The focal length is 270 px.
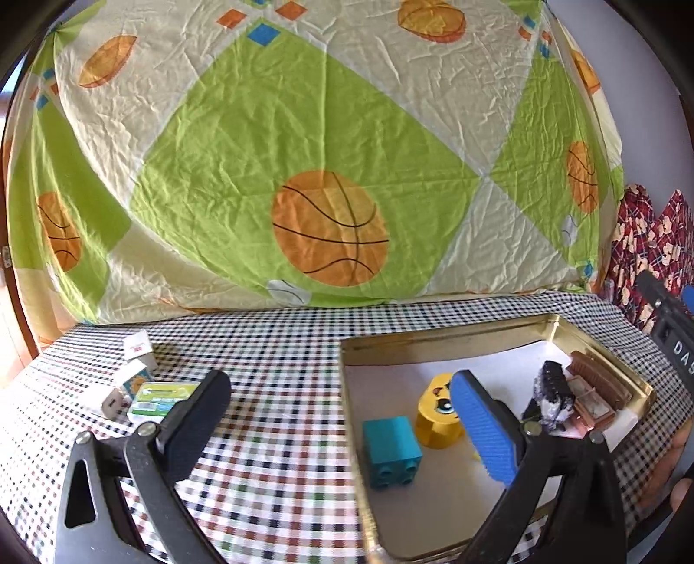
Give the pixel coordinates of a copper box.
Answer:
(592, 412)

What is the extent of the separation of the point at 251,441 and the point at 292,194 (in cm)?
28.2

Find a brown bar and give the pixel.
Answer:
(601, 380)

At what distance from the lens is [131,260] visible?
33.4cm

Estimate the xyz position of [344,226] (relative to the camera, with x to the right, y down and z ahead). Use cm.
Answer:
(0.7, -9.2, 34.1)

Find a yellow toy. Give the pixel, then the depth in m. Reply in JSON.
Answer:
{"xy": [436, 412], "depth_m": 0.167}

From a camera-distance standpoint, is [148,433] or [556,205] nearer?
[148,433]

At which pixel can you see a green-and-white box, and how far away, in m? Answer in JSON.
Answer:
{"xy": [161, 397], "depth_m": 0.190}

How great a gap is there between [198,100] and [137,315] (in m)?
0.357

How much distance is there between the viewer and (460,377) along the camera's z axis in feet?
0.328

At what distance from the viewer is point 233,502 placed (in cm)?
13.1

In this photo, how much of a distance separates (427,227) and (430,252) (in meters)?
0.037

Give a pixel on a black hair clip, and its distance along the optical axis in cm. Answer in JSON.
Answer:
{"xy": [555, 391], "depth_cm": 14.9}

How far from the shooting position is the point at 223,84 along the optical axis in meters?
0.246

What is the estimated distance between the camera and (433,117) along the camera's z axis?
29.6 cm

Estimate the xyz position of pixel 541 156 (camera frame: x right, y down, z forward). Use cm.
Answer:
(36.3, -25.1, 32.3)

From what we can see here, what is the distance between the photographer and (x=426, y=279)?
38.3 centimetres

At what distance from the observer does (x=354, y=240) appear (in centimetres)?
34.8

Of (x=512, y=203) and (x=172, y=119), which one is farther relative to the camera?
(x=512, y=203)

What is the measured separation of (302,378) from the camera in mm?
267

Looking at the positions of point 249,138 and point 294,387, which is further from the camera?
point 249,138

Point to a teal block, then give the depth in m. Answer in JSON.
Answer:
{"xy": [393, 451], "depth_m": 0.139}

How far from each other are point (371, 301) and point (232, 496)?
0.329m
